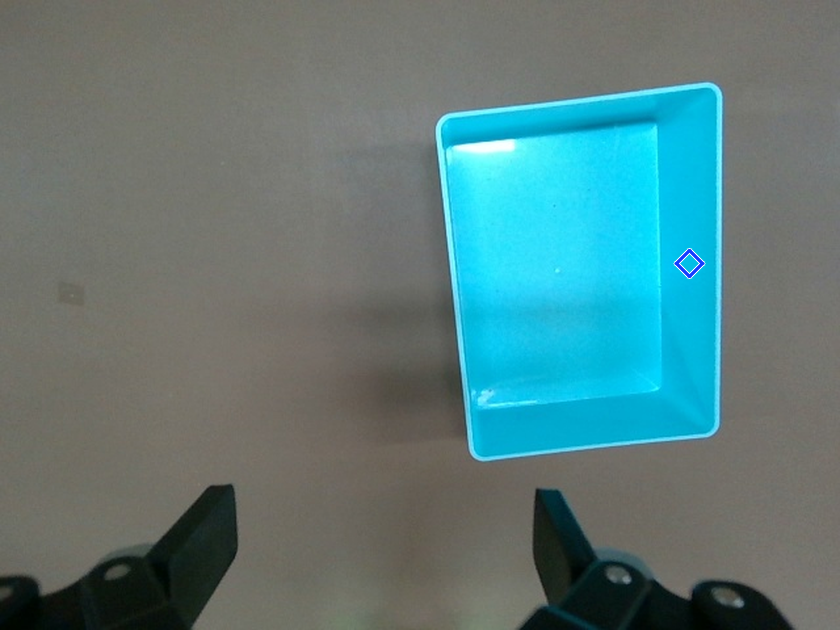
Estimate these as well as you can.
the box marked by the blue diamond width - 0.257 metres
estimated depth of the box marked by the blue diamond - 0.491 metres
